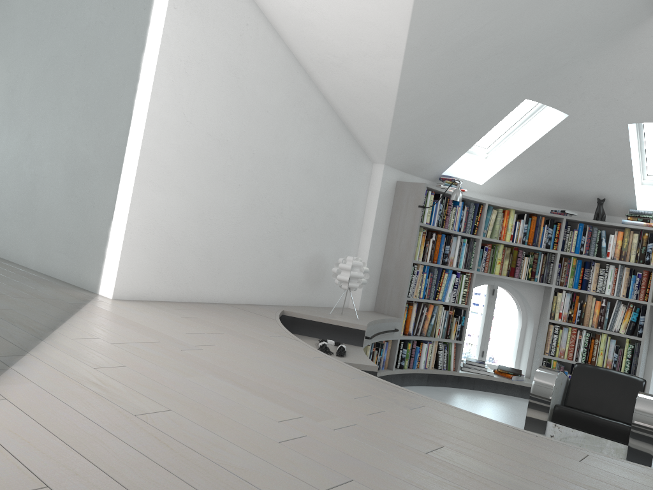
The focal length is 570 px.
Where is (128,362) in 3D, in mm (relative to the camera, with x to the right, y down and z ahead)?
(-781, 529, 2231)

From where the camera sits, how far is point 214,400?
1944mm

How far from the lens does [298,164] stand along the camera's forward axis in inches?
191

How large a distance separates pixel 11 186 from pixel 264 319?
2599 mm

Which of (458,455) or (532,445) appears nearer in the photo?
(458,455)

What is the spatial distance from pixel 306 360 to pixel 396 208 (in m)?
3.18

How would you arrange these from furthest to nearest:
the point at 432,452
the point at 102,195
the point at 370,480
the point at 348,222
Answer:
the point at 348,222 > the point at 102,195 > the point at 432,452 > the point at 370,480

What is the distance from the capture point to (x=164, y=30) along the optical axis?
3.70 m

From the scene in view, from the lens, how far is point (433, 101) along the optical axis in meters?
4.79

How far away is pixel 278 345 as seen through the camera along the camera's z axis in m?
3.11

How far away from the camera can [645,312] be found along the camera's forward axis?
5.88m

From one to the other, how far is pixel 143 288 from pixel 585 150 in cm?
452

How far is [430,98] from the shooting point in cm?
474

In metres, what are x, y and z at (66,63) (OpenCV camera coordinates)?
(-2.05, -1.30, 4.46)

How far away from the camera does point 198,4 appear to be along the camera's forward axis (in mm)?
3879

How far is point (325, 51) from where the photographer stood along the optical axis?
444 cm

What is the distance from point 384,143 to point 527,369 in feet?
10.7

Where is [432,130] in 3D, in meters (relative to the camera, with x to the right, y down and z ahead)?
(0.99, -0.91, 5.27)

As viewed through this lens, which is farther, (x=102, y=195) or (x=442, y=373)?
(x=442, y=373)

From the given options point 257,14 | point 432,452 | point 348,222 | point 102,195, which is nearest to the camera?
point 432,452

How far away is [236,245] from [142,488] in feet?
10.6

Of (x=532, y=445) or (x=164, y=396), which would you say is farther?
(x=532, y=445)

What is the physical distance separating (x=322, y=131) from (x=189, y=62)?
1495mm
